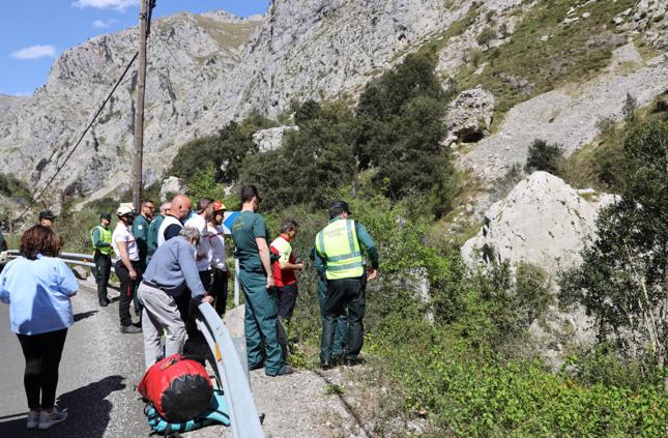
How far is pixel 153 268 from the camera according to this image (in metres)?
4.41

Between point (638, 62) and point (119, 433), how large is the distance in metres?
40.3

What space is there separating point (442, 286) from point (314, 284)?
5.50 m

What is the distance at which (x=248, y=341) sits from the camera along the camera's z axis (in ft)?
17.5

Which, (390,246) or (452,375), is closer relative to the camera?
(452,375)

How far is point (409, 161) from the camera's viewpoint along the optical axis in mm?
31031

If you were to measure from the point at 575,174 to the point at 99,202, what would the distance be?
72198mm

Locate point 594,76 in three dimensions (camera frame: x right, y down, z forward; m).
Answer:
(19.57, -10.72, 34.41)

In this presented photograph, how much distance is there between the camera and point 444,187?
28344 millimetres

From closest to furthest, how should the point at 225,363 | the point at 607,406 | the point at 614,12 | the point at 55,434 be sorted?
the point at 225,363 < the point at 55,434 < the point at 607,406 < the point at 614,12

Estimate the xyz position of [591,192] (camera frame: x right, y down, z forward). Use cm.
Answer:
(834, -87, 1484)

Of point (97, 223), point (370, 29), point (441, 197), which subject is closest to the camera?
point (97, 223)

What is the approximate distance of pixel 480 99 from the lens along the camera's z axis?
33.6 metres

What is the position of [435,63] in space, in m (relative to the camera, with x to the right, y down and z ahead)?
(11.03, -16.89, 49.88)

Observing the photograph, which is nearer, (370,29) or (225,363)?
(225,363)

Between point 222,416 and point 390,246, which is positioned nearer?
point 222,416

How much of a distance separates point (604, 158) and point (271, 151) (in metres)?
24.0

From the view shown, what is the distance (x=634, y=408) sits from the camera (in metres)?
5.03

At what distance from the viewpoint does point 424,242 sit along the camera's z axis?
16.6 m

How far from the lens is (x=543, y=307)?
40.3 ft

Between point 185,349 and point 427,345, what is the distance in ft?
17.5

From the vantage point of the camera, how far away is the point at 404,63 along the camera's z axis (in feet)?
135

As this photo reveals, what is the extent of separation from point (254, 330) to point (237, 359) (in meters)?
2.57
